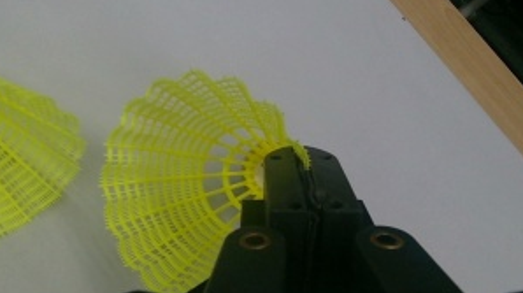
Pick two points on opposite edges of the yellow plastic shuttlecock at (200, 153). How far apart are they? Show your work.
Real span ≈ 6.9 cm
Opposite edges: (119, 245), (250, 98)
Span in pixels = √((250 − 119)² + (245 − 98)²) = 197 px
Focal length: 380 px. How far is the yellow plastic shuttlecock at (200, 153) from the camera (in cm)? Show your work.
Depth = focal length × real span / span in pixels = 380 × 6.9 / 197 = 13.3 cm
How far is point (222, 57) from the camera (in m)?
0.187
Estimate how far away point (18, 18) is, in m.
0.155
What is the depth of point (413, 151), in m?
0.214
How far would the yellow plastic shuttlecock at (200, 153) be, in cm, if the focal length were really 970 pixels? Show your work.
Depth = focal length × real span / span in pixels = 970 × 6.9 / 197 = 34.0 cm
